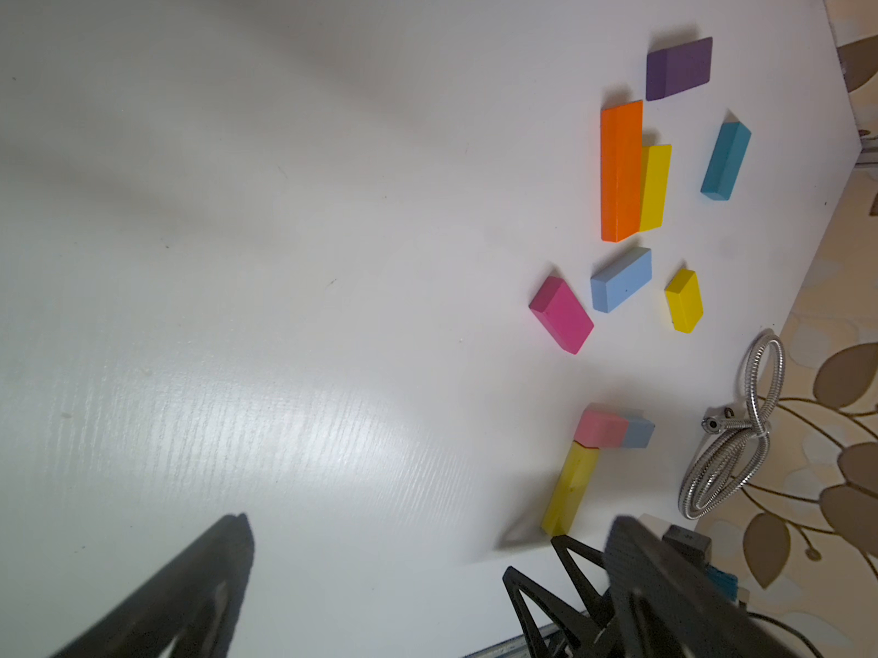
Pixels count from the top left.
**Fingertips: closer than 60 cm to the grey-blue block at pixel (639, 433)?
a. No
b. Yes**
b. Yes

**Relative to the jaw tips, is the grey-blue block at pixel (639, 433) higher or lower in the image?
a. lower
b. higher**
b. higher

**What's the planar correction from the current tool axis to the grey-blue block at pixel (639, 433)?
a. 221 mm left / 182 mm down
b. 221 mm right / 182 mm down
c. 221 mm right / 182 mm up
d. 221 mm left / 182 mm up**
b. 221 mm right / 182 mm down

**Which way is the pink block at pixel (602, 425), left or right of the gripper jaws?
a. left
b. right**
b. right

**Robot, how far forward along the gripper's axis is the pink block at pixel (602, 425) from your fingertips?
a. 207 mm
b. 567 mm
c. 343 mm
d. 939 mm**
a. 207 mm

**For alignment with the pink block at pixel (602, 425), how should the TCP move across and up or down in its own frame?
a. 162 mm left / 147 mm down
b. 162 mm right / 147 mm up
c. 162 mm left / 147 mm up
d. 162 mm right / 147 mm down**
d. 162 mm right / 147 mm down

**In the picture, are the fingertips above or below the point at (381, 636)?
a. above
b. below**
a. above

